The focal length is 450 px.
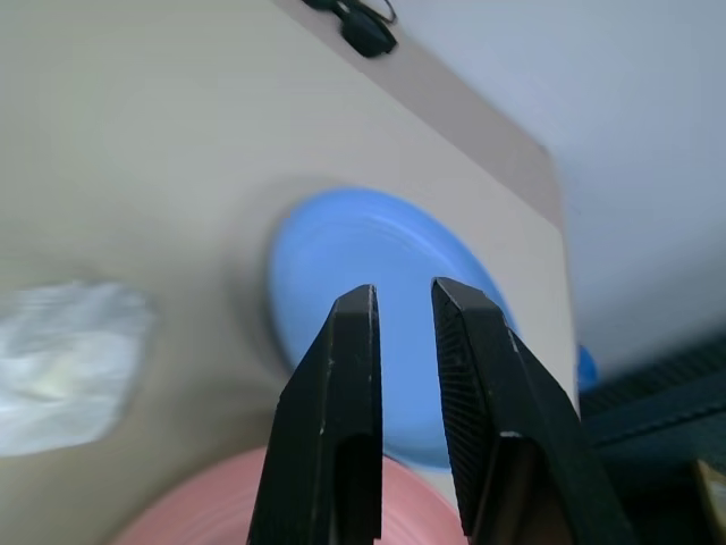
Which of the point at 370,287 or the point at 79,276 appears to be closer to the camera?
the point at 370,287

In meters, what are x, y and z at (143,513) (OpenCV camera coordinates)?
(-0.083, 0.094, 0.170)

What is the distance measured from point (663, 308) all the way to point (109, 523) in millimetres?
1024

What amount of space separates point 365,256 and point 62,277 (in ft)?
0.606

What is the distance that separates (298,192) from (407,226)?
0.290ft

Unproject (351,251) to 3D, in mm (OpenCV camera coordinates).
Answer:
(-6, -13, 312)

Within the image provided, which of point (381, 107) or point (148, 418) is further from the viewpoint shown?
point (381, 107)

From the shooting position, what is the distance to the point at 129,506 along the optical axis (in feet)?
0.558

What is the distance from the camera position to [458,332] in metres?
0.075

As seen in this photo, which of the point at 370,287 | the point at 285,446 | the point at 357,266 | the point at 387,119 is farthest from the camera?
the point at 387,119

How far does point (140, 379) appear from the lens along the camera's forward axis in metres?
0.193

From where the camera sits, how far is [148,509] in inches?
6.65

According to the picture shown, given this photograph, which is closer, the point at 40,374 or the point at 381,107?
the point at 40,374

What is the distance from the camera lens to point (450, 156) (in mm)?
520

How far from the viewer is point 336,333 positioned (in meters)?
0.074

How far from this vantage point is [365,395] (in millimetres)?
63

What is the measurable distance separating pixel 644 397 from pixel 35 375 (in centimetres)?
101.2

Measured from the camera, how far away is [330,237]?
0.300 metres

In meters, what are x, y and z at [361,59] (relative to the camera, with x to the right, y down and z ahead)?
(0.002, -0.250, 0.532)

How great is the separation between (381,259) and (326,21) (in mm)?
358

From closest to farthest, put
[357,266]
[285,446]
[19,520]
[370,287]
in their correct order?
[285,446], [370,287], [19,520], [357,266]

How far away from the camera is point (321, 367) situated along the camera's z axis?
0.225 feet

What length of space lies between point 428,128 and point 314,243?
302 millimetres
